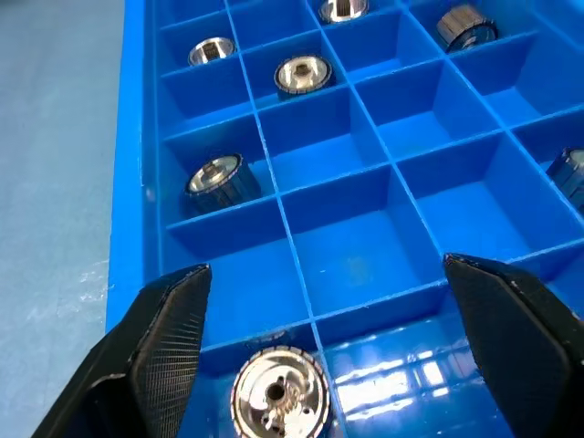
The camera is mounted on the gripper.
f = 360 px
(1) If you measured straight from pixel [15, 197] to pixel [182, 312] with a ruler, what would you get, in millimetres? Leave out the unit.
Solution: 210
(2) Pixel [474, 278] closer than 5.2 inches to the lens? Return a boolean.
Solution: true
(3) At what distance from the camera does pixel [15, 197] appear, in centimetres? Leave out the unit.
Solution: 22.4
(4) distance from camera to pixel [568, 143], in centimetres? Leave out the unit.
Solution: 16.8
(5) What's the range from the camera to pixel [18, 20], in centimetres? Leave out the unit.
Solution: 33.2
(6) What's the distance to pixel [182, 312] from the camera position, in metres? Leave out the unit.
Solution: 0.080
